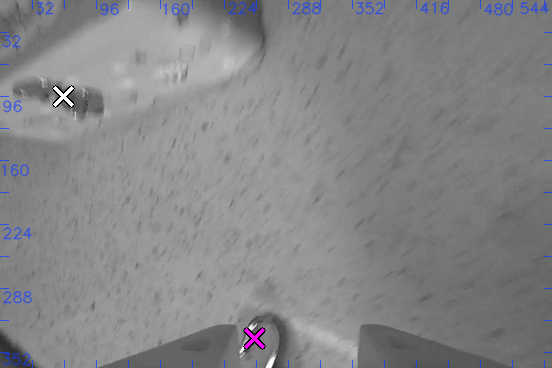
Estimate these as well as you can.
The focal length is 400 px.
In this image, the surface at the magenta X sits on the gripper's left.
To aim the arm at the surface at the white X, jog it 4.3 inches left and 1.3 inches up.
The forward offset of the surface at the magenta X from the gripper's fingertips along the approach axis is 2.7 inches.
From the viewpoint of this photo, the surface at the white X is 7.3 inches away.
